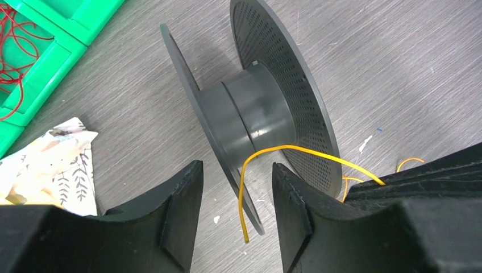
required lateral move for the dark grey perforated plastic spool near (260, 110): Right.
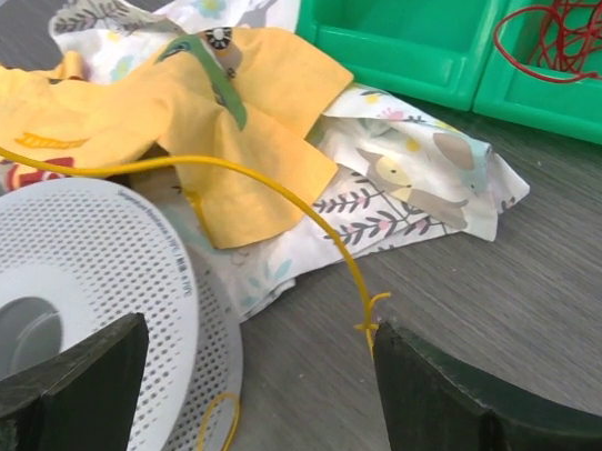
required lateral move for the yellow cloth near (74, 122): Left.
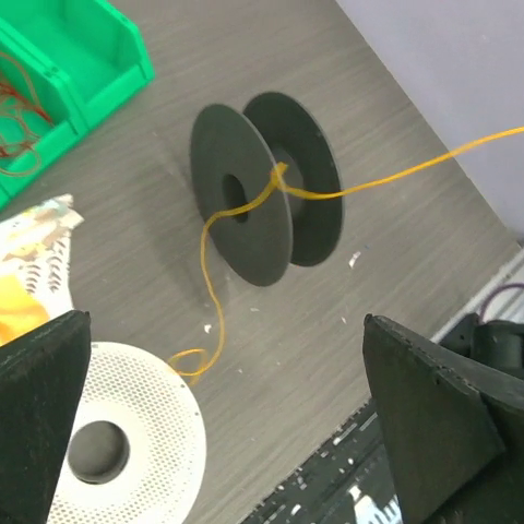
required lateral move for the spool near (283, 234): Right.
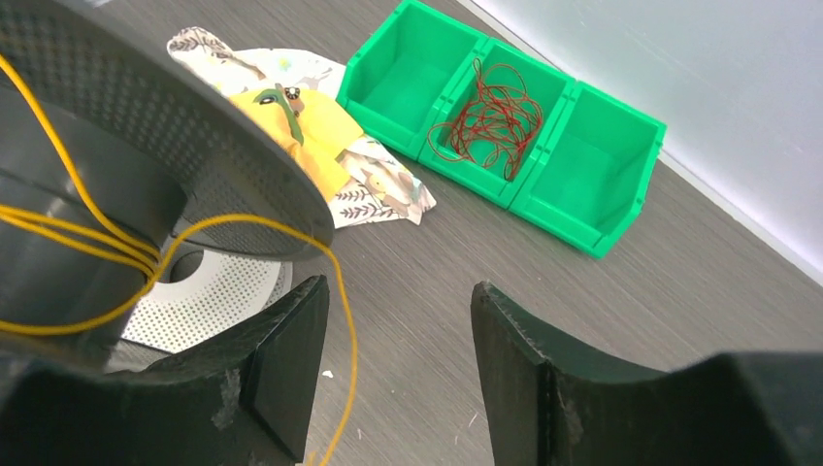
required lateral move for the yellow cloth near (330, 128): Left.
